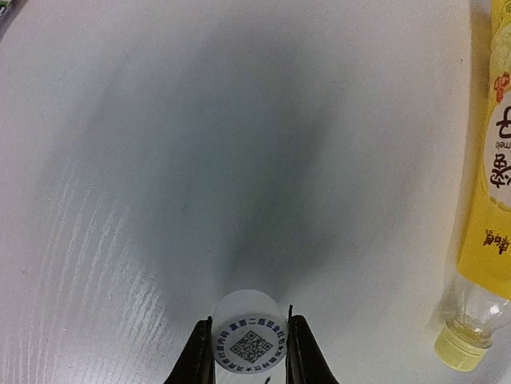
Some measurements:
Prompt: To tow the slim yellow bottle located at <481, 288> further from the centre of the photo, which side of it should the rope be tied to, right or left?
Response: Right

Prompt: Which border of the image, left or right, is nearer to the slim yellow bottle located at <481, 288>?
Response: Right

